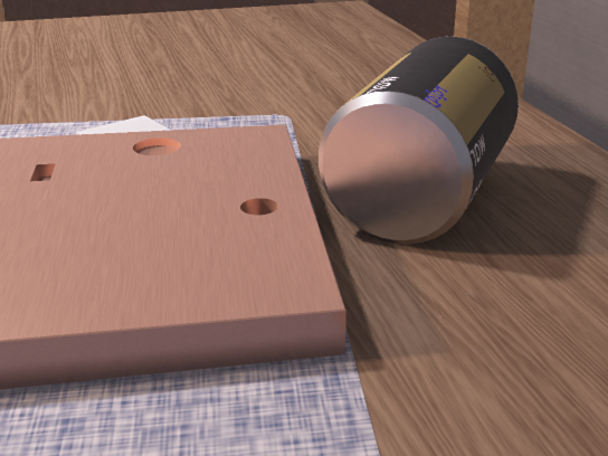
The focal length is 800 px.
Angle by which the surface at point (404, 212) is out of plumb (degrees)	0
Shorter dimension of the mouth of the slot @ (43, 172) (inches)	0.4
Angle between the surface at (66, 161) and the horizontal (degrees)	0
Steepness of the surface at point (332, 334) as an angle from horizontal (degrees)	90
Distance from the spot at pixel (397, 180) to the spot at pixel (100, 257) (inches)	5.2
